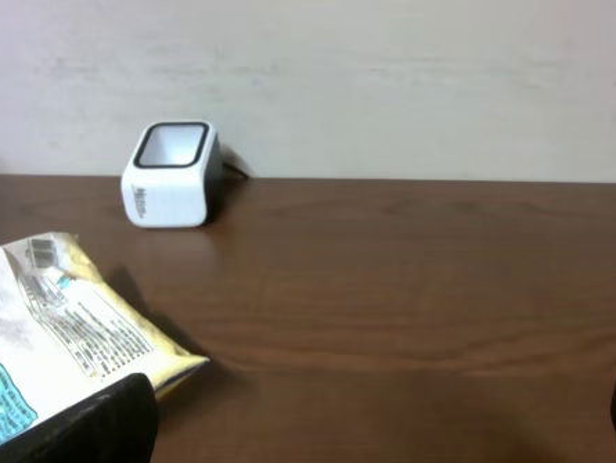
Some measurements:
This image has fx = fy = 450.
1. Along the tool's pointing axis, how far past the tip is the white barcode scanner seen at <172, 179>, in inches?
about 15.0 inches
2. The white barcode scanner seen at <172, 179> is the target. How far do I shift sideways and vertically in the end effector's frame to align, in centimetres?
left: 21.4 centimetres; down: 5.8 centimetres
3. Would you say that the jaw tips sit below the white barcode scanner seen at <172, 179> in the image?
yes
